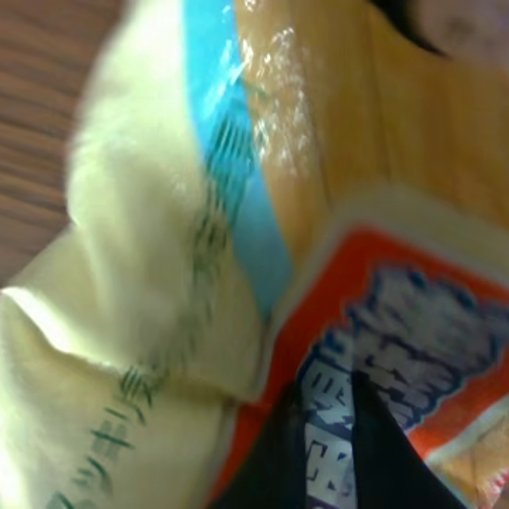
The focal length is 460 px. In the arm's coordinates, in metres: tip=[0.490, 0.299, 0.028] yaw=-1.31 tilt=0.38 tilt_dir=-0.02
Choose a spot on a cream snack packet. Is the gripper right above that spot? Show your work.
Cream snack packet: pixel (362, 163)
Going straight down, the gripper lands at: (309, 412)
Error right in the image ≈ 0.012 m
Error up in the image ≈ 0.054 m
Image right, in the arm's axes = (cos(yaw), sin(yaw)) = (cos(-1.31), sin(-1.31)) = (0.258, -0.966)
Image up, in the arm's axes = (-sin(yaw), cos(yaw)) = (0.966, 0.258)
Move = error right · image right + error up · image up = 0.012 · (0.258, -0.966) + 0.054 · (0.966, 0.258) = (0.055, 0.002) m
Target = tip + move = (0.490, 0.299) + (0.055, 0.002) = (0.545, 0.301) m
Distance to move = √(0.055² + 0.002²) = 0.055 m
Lined up (within 0.02 m)? 0.055 ≥ 0.02, so no
